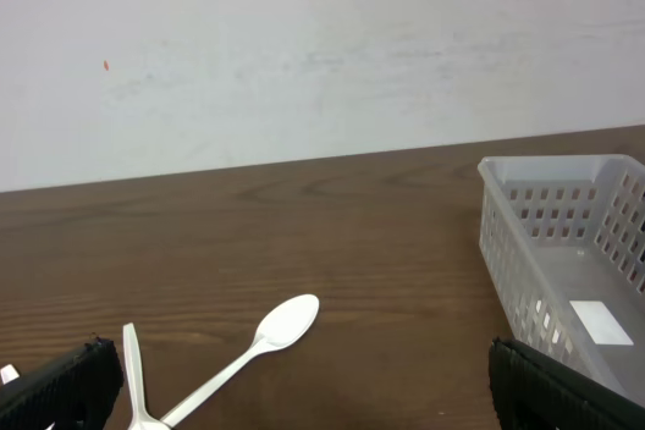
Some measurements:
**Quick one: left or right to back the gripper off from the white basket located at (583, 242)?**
left

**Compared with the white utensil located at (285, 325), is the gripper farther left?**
no

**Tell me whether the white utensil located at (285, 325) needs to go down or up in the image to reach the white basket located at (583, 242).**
up

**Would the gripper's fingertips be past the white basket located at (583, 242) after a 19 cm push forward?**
no

